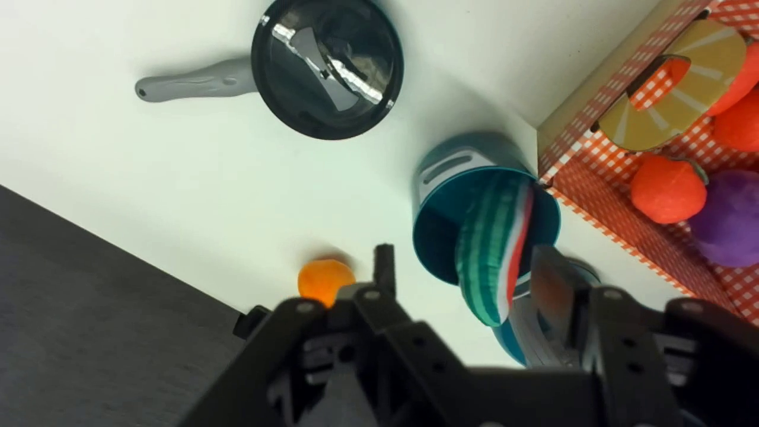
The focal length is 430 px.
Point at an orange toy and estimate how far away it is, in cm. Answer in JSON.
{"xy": [667, 187], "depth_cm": 34.9}
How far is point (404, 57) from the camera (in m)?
0.342
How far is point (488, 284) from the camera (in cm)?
30.4
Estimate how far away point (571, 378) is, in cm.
9.5
